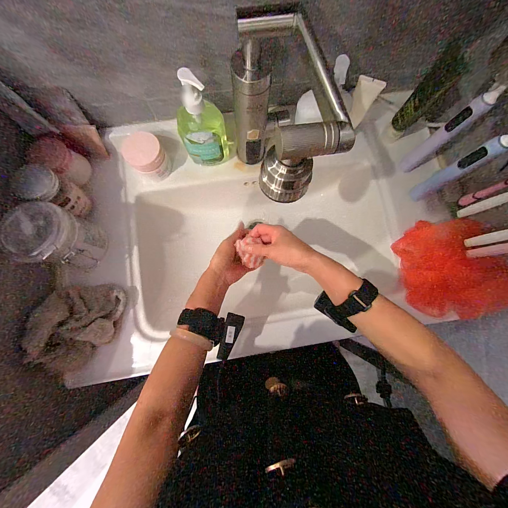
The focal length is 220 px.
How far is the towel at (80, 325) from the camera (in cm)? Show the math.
Opposite edges: (24, 330), (117, 330)
True size ≈ 15.6 cm
Size in pixels = 117 − 24 = 93 px
Depth = focal length × true size ÷ size in pixels = 220 × 15.6 ÷ 93 = 36.9 cm
